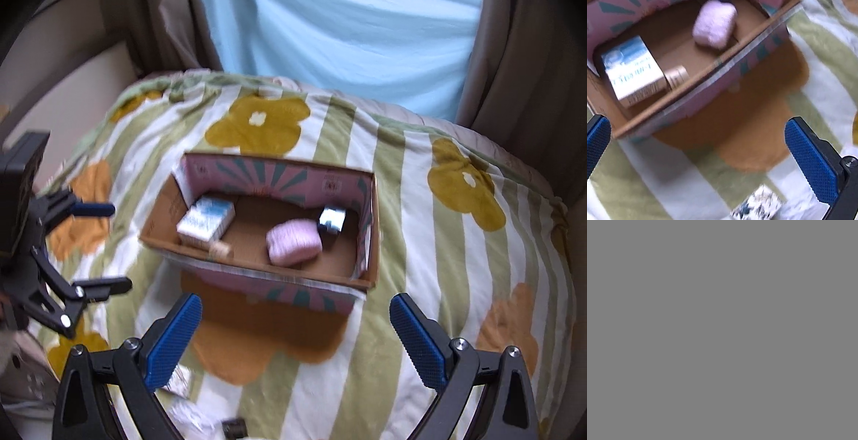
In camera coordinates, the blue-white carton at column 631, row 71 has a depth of 26.4 centimetres.
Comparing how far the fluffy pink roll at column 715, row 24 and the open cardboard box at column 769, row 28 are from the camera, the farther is the fluffy pink roll.
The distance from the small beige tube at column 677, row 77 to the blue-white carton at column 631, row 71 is 6.8 centimetres.
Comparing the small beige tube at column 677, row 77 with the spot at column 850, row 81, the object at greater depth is the spot at column 850, row 81.
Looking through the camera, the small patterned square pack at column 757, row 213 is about 27.4 centimetres away.
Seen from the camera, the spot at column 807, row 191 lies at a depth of 29.4 centimetres.
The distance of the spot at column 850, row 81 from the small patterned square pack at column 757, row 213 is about 29.8 centimetres.
